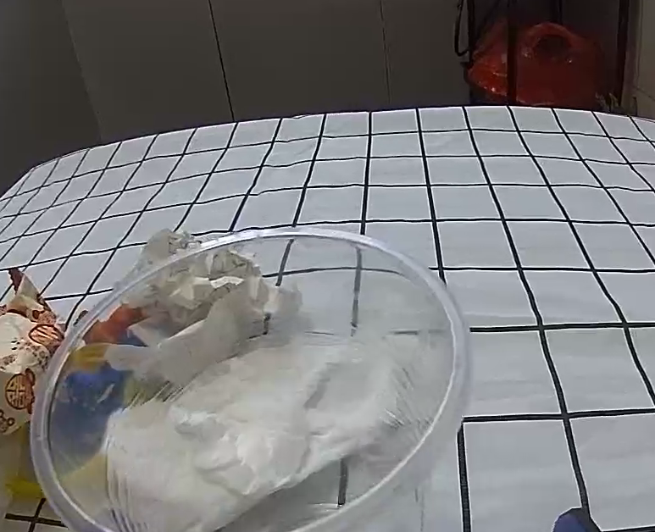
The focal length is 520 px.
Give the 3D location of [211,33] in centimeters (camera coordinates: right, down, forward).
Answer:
(-25.5, -53.3, 107.2)

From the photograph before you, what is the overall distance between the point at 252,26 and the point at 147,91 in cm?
29.6

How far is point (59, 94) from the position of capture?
1.045 meters

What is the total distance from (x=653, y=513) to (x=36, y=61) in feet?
4.020

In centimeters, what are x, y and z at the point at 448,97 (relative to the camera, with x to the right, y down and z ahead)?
(26.2, -38.5, 110.6)

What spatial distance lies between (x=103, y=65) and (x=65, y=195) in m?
0.868

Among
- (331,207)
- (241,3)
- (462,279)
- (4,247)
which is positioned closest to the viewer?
(462,279)

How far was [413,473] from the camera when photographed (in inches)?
2.56

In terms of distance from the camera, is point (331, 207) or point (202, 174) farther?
point (202, 174)

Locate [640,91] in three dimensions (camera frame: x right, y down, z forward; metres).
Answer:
(0.470, -0.298, 0.675)

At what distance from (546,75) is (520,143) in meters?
0.437

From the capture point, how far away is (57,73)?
102.9 centimetres

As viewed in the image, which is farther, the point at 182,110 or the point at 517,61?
the point at 182,110

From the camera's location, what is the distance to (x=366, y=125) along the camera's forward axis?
42.5 centimetres

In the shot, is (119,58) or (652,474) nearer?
(652,474)

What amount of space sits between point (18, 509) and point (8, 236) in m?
0.292

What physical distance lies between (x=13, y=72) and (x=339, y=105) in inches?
27.91

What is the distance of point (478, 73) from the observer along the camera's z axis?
85.7 cm

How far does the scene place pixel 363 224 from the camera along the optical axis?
0.965ft

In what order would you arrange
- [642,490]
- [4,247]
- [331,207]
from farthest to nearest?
[4,247] → [331,207] → [642,490]

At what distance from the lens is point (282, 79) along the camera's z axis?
1.124 m

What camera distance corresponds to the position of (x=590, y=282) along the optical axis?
0.230 m

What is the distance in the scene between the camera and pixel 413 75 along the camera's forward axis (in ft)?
3.570
